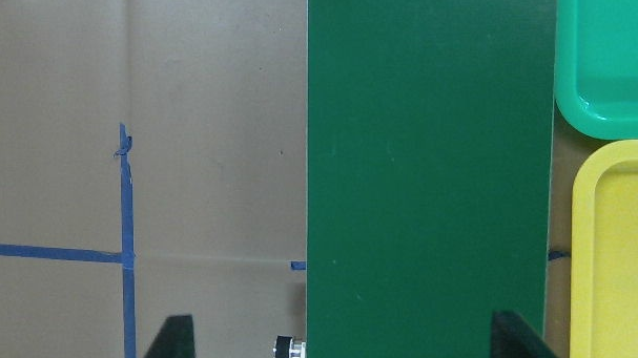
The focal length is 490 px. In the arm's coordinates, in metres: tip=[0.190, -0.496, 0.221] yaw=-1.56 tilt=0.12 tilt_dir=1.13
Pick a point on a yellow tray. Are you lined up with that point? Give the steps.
Yellow tray: pixel (603, 280)
Where the gripper would land: (349, 231)
Error right in the picture ≈ 0.186 m
Error up in the picture ≈ -0.051 m
Picture right, in the arm's axes = (cos(yaw), sin(yaw)) = (cos(-1.56), sin(-1.56)) = (0.011, -1.000)
Picture up, in the arm's axes = (-sin(yaw), cos(yaw)) = (1.000, 0.011)
Move = error right · picture right + error up · picture up = 0.186 · (0.011, -1.000) + (-0.051) · (1.000, 0.011) = (-0.049, -0.187) m
Goal = tip + move = (0.190, -0.496) + (-0.049, -0.187) = (0.141, -0.683) m
Distance to move = √((-0.049)² + (-0.187)²) = 0.193 m
Lined up (within 0.02 m)? 0.193 ≥ 0.02, so no
